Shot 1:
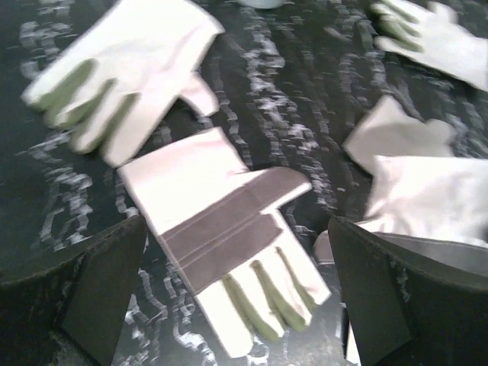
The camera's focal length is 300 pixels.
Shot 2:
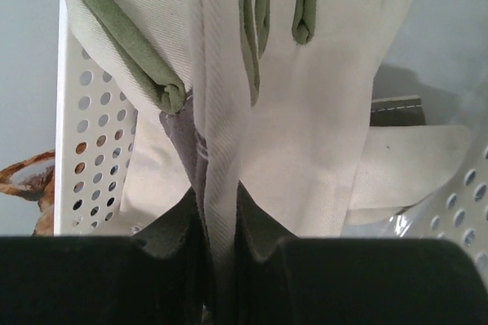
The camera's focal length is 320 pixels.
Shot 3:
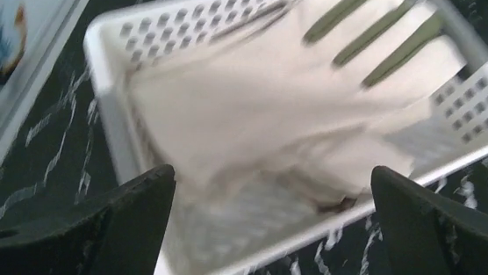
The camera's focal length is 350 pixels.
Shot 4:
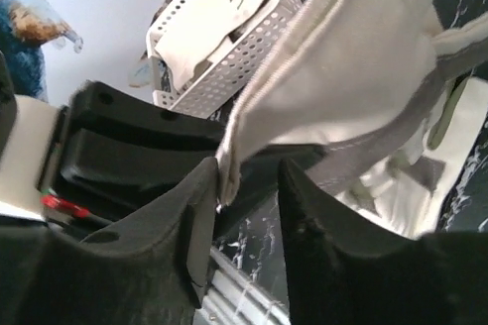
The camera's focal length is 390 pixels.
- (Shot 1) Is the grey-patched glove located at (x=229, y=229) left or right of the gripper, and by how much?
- left: 0.010 m
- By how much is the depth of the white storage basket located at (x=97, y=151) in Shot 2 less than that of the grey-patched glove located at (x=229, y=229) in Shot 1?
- 0.139 m
